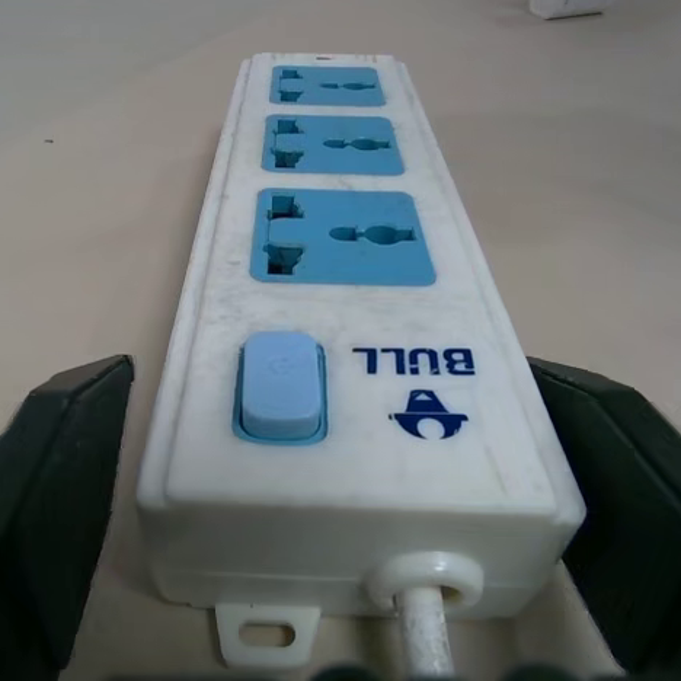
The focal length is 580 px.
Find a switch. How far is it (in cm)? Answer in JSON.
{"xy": [283, 374], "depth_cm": 8.0}
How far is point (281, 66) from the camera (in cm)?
18.4
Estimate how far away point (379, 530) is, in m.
0.073
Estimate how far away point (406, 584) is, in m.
0.076
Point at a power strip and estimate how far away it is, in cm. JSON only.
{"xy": [354, 459], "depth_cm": 7.4}
